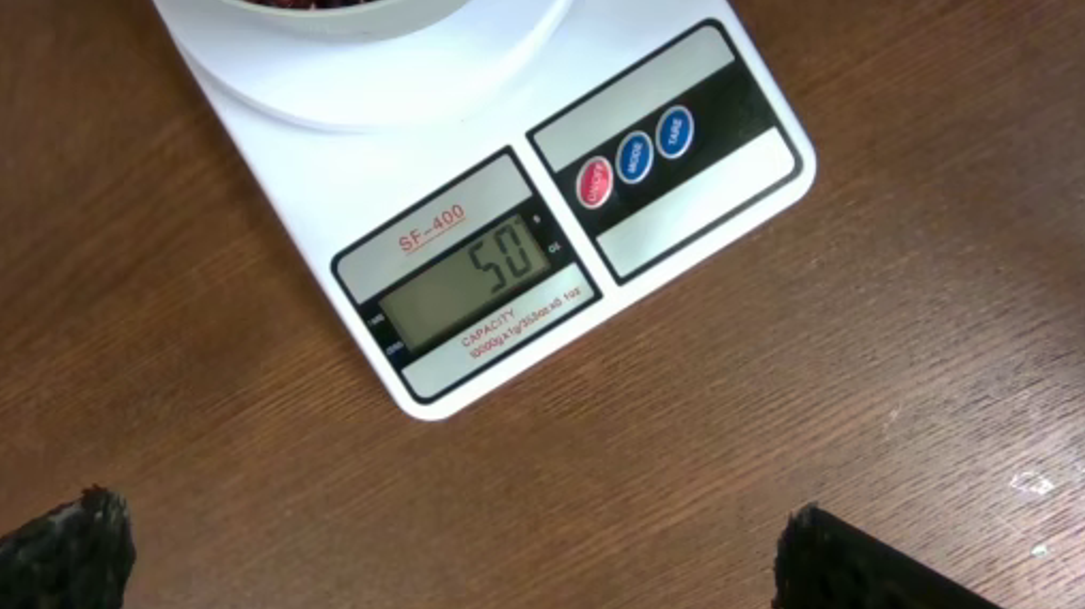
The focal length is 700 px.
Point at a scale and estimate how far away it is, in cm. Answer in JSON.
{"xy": [511, 159], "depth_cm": 21.4}
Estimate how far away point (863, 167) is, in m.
0.23
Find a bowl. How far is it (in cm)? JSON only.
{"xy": [419, 9], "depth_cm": 17.9}
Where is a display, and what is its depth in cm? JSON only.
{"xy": [500, 261], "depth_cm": 21.6}
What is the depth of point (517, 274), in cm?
21.6
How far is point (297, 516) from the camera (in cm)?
23.8
